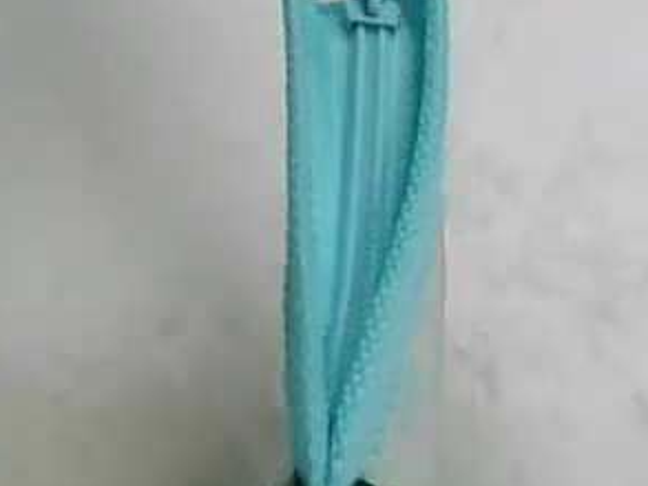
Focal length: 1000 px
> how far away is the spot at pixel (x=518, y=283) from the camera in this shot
37.6 cm
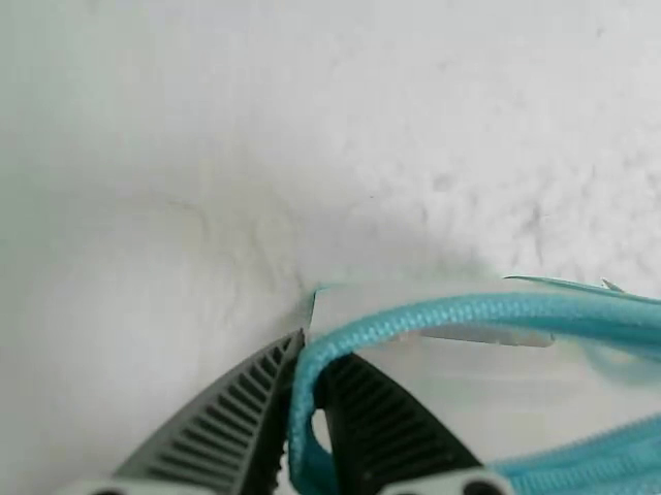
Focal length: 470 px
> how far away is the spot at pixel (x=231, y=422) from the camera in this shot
9.5 cm
